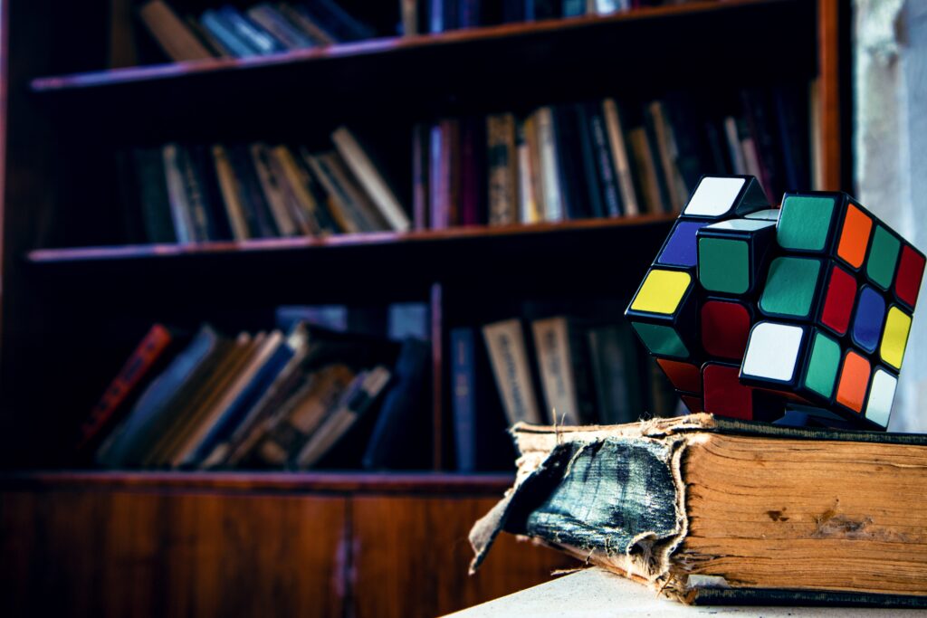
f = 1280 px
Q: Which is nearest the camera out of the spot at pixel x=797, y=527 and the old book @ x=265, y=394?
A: spot at pixel x=797, y=527
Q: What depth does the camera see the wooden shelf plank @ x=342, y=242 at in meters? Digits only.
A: 1.73
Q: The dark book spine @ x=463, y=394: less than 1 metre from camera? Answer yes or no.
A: no
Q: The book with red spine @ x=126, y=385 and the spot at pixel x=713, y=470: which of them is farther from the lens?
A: book with red spine @ x=126, y=385
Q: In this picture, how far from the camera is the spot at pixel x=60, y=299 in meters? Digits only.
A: 1.95
